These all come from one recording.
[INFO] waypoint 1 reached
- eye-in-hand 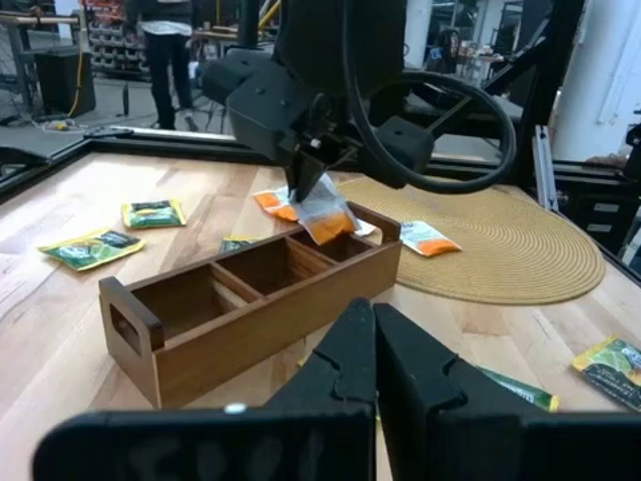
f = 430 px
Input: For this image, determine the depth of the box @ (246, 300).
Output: Approximately 31.6 centimetres.
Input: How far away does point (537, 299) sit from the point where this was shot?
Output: That's 41.4 centimetres.
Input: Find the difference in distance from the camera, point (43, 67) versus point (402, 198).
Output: Roughly 269.4 centimetres farther from the camera.
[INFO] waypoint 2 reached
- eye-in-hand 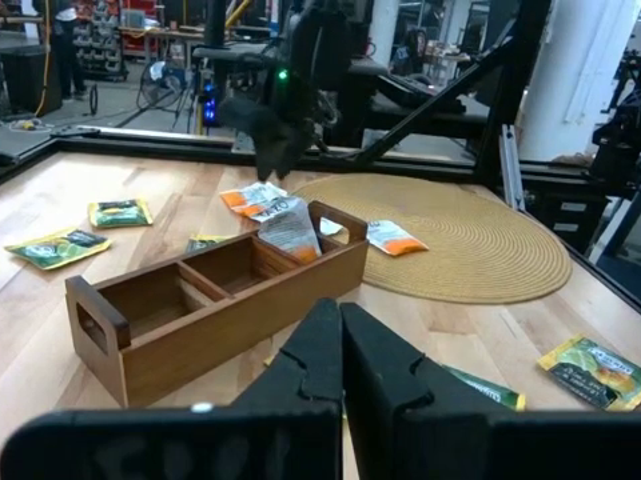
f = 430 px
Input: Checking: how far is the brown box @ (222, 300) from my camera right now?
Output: Approximately 29.2 centimetres.
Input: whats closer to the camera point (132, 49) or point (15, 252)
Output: That's point (15, 252).
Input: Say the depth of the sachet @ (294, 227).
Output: The sachet @ (294, 227) sits about 38.9 centimetres away.
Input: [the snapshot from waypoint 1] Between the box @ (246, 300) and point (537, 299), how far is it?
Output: The distance is about 28.4 centimetres.
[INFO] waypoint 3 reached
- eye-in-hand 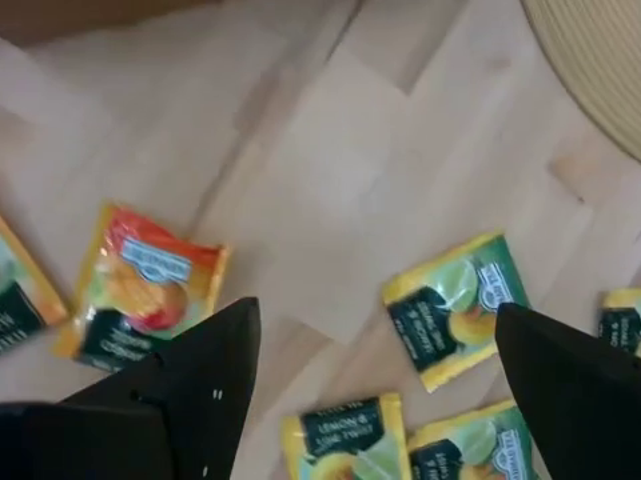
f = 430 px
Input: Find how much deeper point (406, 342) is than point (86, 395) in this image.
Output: Roughly 16.9 centimetres farther from the camera.
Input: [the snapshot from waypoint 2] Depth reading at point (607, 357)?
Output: Point (607, 357) sits about 35.2 centimetres away.
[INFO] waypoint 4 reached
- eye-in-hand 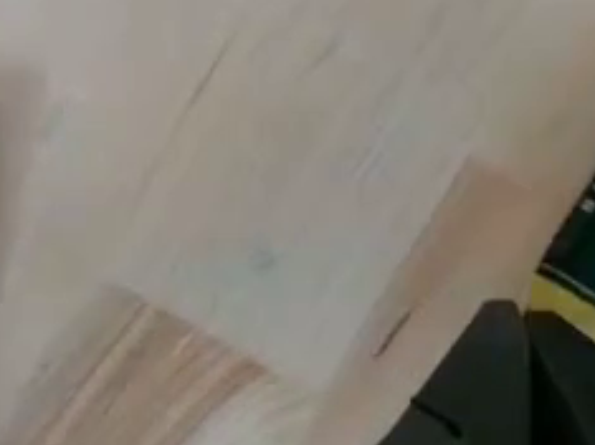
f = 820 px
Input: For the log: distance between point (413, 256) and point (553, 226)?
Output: 2.3 centimetres
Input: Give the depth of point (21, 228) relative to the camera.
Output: It's about 14.4 centimetres away.
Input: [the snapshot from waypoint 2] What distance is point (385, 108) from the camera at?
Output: That's 87.6 centimetres.
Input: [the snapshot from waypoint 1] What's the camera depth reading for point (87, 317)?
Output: Roughly 34.2 centimetres.
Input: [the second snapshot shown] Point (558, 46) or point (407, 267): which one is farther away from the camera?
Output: Point (558, 46) sits farther back.
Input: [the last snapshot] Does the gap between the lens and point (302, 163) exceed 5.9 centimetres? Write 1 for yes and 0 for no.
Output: 1
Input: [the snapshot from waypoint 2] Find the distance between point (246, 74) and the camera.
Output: Approximately 51.0 centimetres.
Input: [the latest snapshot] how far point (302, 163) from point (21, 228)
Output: Best guess: 4.7 centimetres.
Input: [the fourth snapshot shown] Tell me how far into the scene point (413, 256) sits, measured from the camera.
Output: About 13.3 centimetres.
